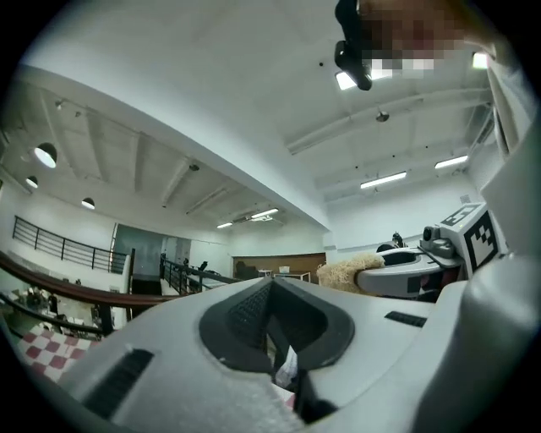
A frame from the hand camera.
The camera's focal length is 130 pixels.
Question: Find the distance between the point at (316, 206) and the camera. Tell me briefly.
Answer: Around 3.28 m.

Question: Please determine how far apart the point at (345, 288) and the point at (197, 155) are. Tell me briefly.
Answer: Just about 1.34 m.

Question: Depth to the point at (283, 132), please. Answer in a sentence.
Answer: Its depth is about 2.30 m.

Question: Find the difference in distance from the camera, the point at (173, 172) versus the point at (197, 155). Tell me briefly.
Answer: 2.17 m behind.

Question: Depth comparison between the point at (345, 288) and the point at (183, 167): which is farther? Answer in a sentence.
Answer: The point at (183, 167) is further away.

